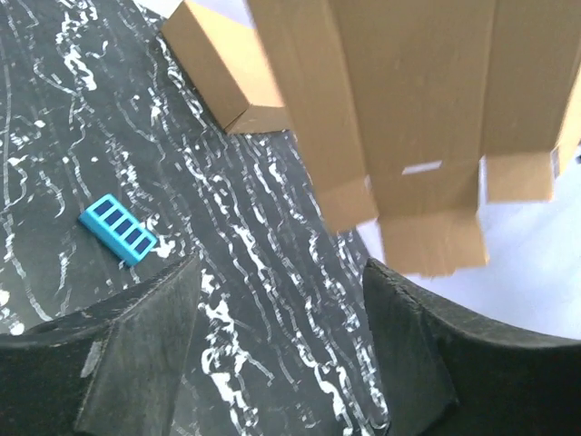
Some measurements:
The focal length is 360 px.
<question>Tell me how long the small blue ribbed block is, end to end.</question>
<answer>It comes to about 2 inches.</answer>
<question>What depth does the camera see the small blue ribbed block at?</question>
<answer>The camera is 11 inches from the small blue ribbed block.</answer>
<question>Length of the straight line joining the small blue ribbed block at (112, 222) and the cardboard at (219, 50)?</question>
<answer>About 13 inches, straight-line.</answer>
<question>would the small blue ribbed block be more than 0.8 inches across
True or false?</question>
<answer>true</answer>
